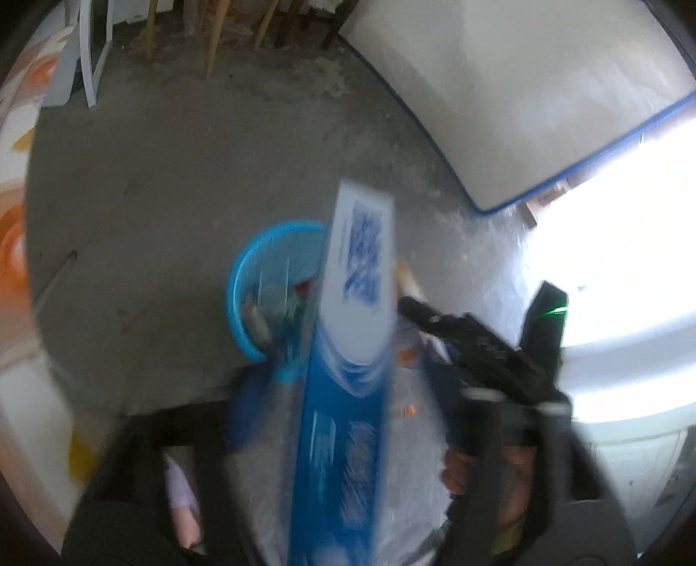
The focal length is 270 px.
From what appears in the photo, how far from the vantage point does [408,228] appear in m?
0.821

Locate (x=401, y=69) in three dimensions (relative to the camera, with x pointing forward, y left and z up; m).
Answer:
(0.969, -0.245, 0.979)

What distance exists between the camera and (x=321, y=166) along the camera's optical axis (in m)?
0.737

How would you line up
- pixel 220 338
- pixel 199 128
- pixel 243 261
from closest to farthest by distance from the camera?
pixel 243 261 → pixel 220 338 → pixel 199 128

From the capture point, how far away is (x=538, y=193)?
833 millimetres

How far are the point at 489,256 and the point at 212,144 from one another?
107.7cm

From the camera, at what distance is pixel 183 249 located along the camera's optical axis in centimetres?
50.2

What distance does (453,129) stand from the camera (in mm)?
967

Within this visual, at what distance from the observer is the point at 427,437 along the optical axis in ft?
2.103

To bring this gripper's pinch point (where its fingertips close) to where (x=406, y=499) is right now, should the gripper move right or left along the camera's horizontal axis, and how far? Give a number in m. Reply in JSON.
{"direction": "right", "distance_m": 0.164}

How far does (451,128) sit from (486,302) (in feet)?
2.448

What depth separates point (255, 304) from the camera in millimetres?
366

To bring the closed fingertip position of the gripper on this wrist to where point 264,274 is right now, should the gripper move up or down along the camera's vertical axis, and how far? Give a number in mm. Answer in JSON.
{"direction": "up", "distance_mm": 39}

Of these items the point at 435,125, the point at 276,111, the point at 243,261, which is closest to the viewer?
the point at 243,261

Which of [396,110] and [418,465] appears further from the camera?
[396,110]

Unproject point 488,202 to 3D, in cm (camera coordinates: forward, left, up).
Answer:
(101.3, -59.9, 32.1)

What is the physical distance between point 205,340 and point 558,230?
2.403 meters

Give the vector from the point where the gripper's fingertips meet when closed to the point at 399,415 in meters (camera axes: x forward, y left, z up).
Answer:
(0.495, -0.133, -0.327)

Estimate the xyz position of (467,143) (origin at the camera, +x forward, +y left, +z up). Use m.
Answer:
(0.952, -0.499, 0.567)

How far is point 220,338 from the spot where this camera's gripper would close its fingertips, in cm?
45.7

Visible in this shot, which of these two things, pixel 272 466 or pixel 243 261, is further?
pixel 272 466

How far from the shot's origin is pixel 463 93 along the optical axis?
842 mm

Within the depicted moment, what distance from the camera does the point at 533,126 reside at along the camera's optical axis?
0.714 meters

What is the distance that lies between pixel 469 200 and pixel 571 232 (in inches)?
56.16

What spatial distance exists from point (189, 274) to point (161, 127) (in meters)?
0.471

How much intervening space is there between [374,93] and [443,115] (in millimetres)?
330

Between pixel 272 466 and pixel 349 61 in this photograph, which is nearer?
pixel 272 466
